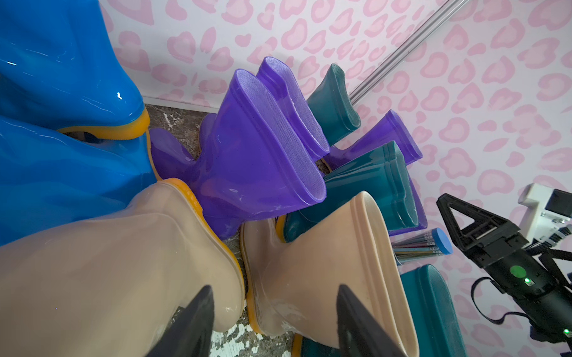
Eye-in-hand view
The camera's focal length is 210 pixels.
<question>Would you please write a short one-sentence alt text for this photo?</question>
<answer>Glossy blue, purple, teal and beige boots are crowded together beside a pink heart-patterned surface, with black robotic hardware at the right.</answer>
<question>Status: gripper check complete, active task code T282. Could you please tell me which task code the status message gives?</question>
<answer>The active task code is T282.</answer>
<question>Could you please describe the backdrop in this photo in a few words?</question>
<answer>Pale pink, heart-patterned backdrop</answer>
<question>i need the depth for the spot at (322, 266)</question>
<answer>It's about 278 mm away.</answer>
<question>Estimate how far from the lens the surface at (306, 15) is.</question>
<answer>Somewhere near 487 mm.</answer>
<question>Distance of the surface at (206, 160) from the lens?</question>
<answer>About 299 mm from the camera.</answer>
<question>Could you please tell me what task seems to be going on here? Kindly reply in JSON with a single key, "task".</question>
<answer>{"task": "handling or arranging rubber boots"}</answer>
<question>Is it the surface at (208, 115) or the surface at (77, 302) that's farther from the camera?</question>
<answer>The surface at (208, 115), I'd say.</answer>
